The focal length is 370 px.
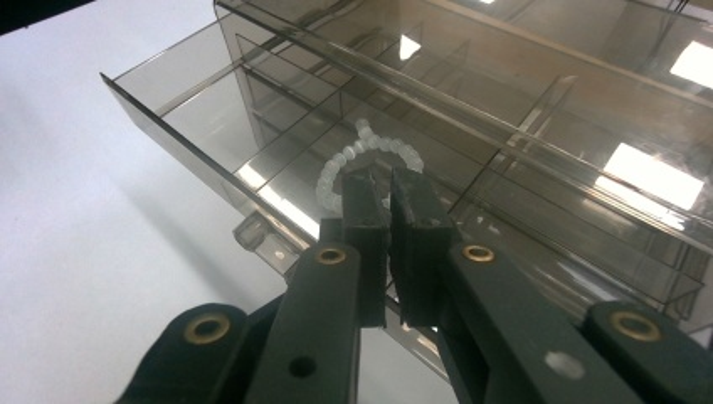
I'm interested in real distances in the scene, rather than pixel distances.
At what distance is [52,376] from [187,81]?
15.8 cm

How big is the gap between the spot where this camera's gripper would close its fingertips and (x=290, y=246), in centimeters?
3.2

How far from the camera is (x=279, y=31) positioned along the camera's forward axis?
6.71 inches

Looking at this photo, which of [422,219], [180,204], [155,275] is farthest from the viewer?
[180,204]

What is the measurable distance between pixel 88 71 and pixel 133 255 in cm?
21.1

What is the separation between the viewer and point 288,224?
0.104 m

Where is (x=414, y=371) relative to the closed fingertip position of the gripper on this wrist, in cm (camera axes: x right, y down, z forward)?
(2.0, 7.6, 6.6)

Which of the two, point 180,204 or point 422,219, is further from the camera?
point 180,204

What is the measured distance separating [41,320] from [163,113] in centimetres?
13.0

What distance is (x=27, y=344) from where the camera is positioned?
0.610 feet

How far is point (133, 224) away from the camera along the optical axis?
8.98 inches

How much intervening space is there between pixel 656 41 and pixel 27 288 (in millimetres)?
357

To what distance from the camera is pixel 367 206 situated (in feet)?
0.292

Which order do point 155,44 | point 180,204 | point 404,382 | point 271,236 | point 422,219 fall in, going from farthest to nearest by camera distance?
point 155,44
point 180,204
point 404,382
point 271,236
point 422,219

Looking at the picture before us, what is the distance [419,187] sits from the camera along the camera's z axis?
3.69 inches

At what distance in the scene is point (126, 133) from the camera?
27.6 centimetres

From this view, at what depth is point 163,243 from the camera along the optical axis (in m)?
0.221

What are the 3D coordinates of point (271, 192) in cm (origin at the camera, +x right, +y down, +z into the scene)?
(-5.6, -0.6, 24.3)

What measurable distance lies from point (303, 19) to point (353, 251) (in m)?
0.178

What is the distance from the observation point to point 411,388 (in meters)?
0.174

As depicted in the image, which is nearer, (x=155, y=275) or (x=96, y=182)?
(x=155, y=275)

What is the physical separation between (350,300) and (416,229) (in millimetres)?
23

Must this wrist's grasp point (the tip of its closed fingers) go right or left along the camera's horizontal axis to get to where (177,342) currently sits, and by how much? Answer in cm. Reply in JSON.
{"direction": "left", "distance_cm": 3.6}

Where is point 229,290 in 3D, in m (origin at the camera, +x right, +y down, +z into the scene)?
(-0.070, 0.049, 0.203)

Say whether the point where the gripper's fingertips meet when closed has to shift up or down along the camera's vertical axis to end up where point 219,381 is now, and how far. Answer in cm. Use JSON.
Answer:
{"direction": "down", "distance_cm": 1.8}

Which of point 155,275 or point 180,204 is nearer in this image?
point 155,275

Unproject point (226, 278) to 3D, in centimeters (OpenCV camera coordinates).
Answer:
(-7.4, 4.4, 20.7)
